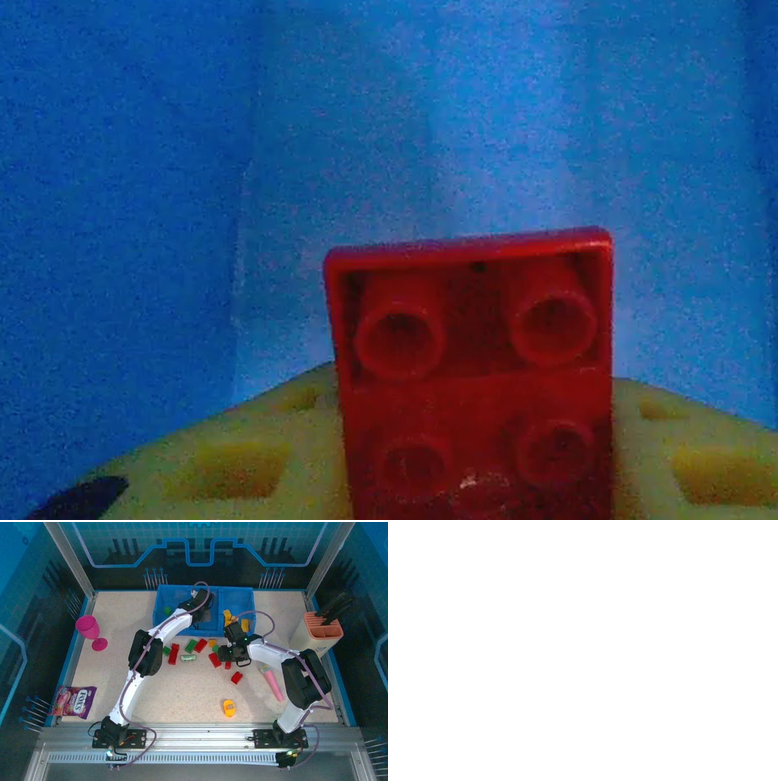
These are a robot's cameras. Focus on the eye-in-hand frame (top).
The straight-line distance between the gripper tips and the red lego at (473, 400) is 0.8 in.
